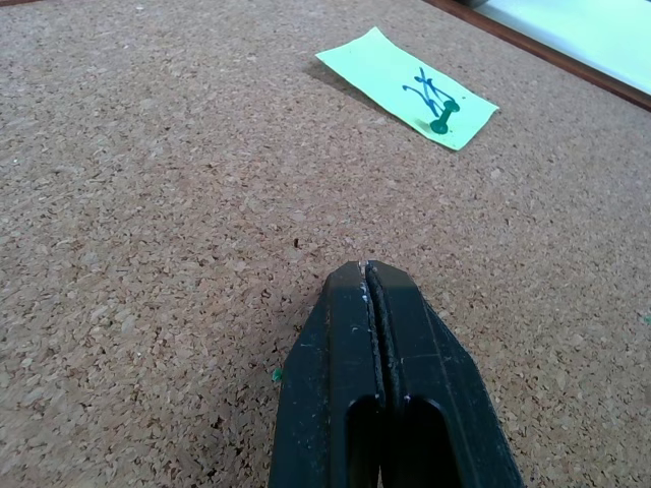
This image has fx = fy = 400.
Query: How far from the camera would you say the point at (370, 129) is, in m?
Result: Around 0.154m.
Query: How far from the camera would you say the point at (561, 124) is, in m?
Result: Around 0.194m.
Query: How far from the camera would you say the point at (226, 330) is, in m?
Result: Around 0.093m.
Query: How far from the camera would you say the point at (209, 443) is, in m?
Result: Around 0.079m.
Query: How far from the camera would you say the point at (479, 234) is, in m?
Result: Around 0.133m.
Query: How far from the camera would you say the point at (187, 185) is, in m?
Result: Around 0.117m.
